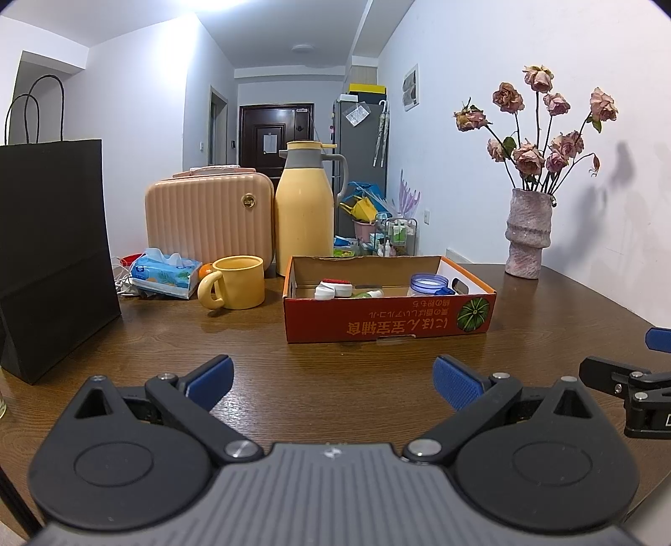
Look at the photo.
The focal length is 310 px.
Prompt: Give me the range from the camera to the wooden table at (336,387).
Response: 0.35 m

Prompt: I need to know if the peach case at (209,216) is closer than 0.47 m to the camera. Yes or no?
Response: No

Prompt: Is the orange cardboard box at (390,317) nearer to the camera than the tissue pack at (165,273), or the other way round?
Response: The orange cardboard box

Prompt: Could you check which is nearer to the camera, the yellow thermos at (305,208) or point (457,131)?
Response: The yellow thermos at (305,208)

